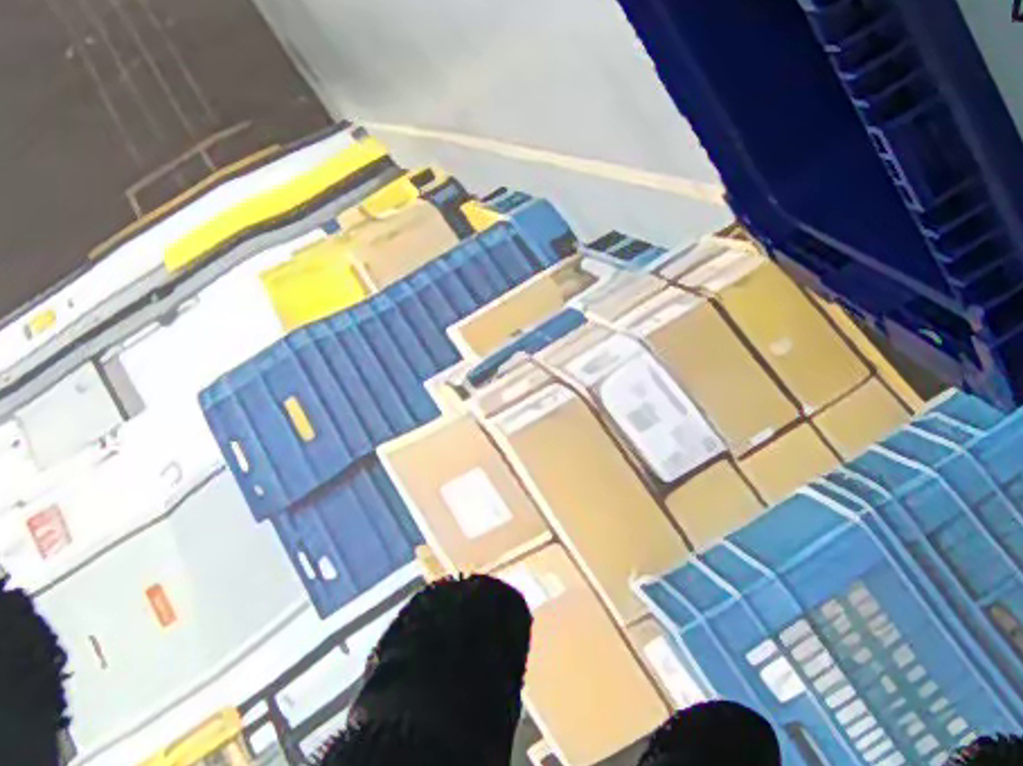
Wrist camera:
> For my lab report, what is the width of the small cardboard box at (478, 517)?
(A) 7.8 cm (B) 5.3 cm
(B)
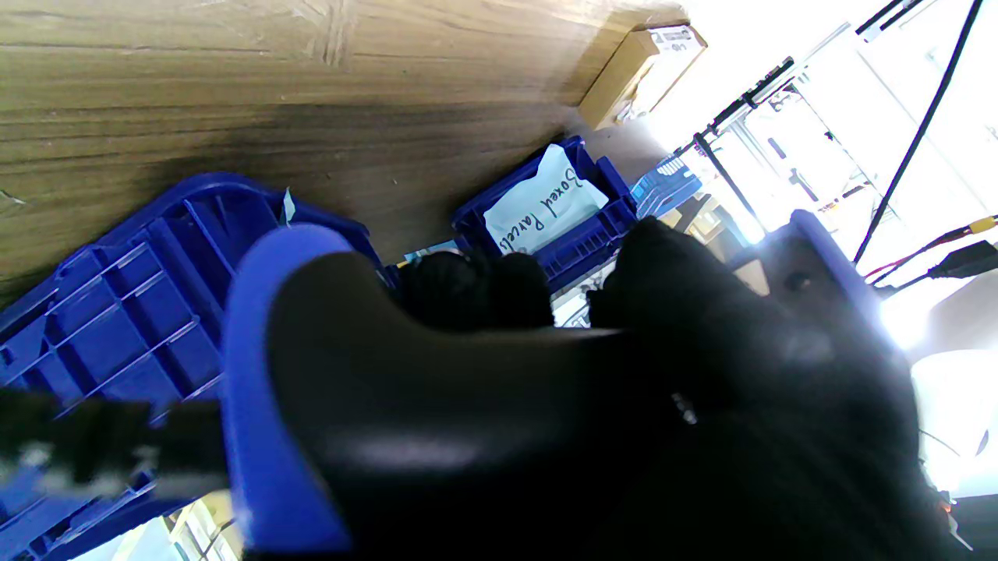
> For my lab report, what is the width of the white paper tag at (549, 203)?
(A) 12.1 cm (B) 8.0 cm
(B)
